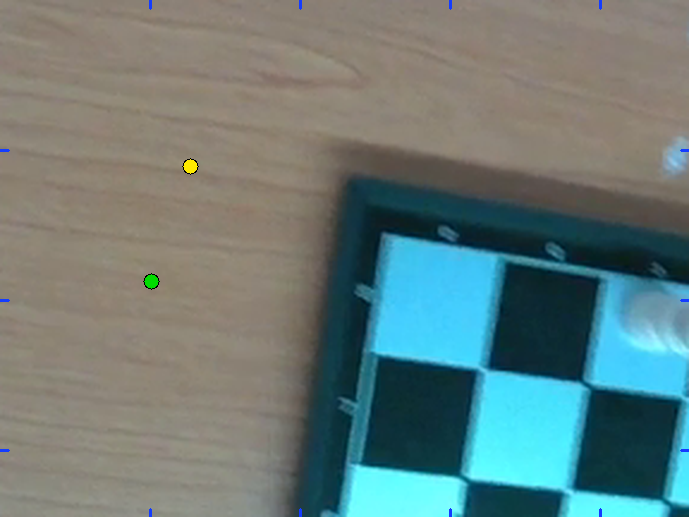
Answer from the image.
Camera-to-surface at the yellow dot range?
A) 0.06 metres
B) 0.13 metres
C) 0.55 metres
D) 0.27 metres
D) 0.27 metres
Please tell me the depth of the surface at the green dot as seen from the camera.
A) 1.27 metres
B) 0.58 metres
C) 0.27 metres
C) 0.27 metres
